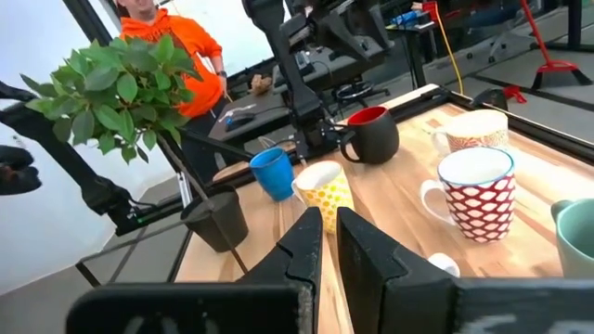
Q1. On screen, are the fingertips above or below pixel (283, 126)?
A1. Below.

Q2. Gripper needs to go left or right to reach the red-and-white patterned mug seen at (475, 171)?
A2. right

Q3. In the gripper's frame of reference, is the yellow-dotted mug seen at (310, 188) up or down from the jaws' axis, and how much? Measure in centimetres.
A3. down 16

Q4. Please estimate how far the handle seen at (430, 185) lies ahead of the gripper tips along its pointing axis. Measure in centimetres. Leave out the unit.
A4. 27

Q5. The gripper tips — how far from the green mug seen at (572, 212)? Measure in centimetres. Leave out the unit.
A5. 30

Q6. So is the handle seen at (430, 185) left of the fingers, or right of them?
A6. right

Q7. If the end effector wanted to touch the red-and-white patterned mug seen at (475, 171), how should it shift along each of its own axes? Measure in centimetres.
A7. right 20, down 8, forward 25

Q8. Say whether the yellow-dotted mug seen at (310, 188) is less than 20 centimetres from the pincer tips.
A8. Nope.

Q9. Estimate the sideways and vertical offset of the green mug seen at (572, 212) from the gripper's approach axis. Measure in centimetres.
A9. right 24, down 8

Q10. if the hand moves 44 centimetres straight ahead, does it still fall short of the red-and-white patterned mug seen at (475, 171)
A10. Nope.

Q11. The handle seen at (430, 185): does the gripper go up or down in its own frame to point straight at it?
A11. down

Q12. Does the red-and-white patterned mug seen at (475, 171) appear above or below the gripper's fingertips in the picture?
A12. Above.

